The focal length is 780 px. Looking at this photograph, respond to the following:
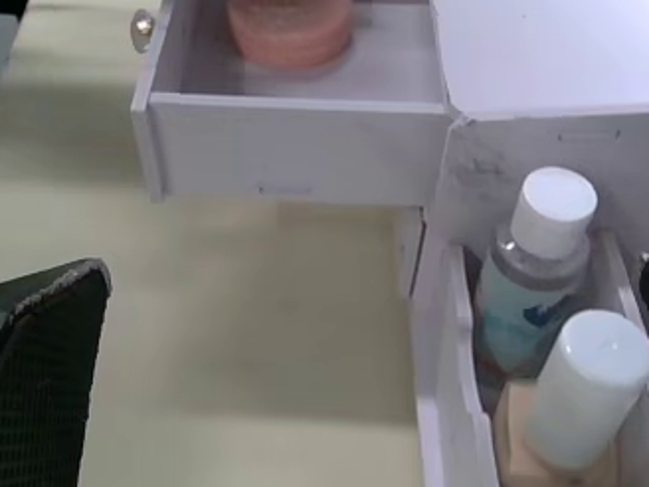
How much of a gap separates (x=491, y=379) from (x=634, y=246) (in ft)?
0.23

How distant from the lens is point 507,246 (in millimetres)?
252

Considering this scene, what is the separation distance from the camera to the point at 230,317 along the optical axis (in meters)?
0.34

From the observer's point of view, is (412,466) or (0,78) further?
(0,78)

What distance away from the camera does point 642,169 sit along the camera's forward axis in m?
0.26

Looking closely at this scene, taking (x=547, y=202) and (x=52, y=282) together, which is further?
(x=547, y=202)

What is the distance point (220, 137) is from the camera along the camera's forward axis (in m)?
0.27

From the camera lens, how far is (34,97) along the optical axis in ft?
1.39

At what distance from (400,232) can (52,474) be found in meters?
0.28

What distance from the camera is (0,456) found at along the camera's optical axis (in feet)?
0.22

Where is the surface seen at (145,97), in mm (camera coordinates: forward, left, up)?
(262, 61, 49)

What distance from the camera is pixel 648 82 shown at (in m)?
0.26

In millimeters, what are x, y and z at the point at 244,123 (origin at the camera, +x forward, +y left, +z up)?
(262, 27, 40)

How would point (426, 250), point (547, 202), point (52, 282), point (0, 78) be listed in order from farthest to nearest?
1. point (0, 78)
2. point (426, 250)
3. point (547, 202)
4. point (52, 282)

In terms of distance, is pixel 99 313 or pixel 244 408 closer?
pixel 99 313

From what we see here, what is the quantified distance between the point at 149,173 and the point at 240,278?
88mm

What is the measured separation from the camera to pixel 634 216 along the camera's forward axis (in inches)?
10.72

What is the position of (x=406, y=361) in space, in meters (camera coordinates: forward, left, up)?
(0.329, -0.034, -0.049)

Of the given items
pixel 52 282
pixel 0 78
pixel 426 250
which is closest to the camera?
pixel 52 282

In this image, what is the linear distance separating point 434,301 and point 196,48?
0.15m

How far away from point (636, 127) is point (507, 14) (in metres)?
0.07

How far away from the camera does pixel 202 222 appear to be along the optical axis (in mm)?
374

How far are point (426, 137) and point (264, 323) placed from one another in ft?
0.39
